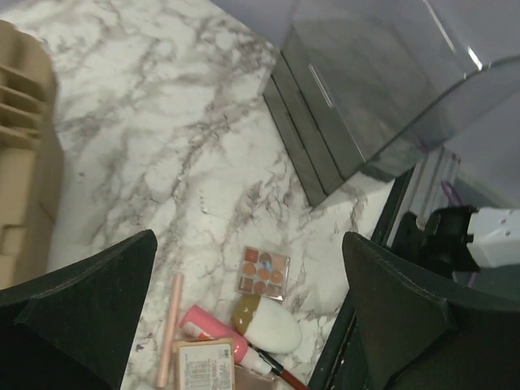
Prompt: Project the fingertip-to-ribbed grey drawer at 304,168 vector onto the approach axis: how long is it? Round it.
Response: The approach-axis offset between the TCP and the ribbed grey drawer at 304,168 is 29 cm.

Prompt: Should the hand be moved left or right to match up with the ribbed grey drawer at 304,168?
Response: To reach the ribbed grey drawer at 304,168, the hand has to go right.

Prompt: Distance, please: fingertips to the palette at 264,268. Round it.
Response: The gap between the jaw tips and the palette at 264,268 is about 32 cm.

